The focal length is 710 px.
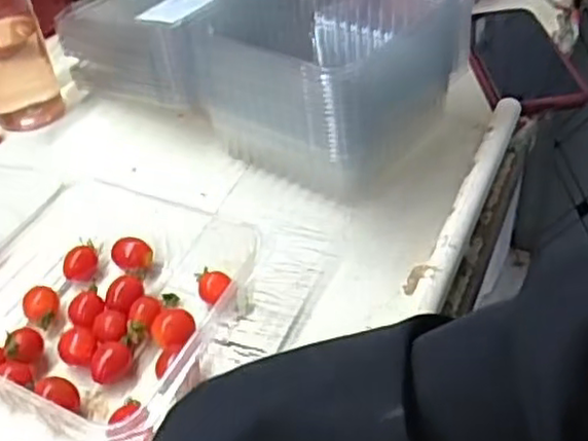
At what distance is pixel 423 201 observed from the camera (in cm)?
55.9

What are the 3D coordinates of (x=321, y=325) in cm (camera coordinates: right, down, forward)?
(1.7, 6.8, 47.7)

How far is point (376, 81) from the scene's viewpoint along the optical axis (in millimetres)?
514

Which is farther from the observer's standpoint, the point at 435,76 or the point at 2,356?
the point at 435,76

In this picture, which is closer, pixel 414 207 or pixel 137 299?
pixel 137 299

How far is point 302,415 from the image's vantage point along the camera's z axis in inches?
10.03

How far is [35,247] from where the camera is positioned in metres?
0.508

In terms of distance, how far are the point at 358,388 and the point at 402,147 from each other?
0.323m

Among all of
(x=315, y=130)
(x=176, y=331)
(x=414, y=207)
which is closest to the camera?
(x=176, y=331)

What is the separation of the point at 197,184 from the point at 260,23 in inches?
5.98

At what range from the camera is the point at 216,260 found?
1.693ft

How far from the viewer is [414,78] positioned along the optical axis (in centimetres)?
54.9

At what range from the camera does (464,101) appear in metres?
0.594

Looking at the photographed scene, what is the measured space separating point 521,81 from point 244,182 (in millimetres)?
414

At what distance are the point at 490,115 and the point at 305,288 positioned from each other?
9.32 inches

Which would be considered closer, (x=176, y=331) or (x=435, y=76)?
(x=176, y=331)

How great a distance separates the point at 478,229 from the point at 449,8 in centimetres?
15.9

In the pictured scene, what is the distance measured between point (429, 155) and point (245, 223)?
16.0 centimetres

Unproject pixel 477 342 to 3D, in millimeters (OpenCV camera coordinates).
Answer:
(68, 46, 279)

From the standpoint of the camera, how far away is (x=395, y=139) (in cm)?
55.5

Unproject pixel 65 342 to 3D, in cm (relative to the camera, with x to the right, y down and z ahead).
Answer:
(-14.8, 7.9, 45.4)

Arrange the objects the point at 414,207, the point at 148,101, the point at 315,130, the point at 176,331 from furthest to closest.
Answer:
the point at 148,101 → the point at 414,207 → the point at 315,130 → the point at 176,331

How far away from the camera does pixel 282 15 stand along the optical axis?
0.643 m
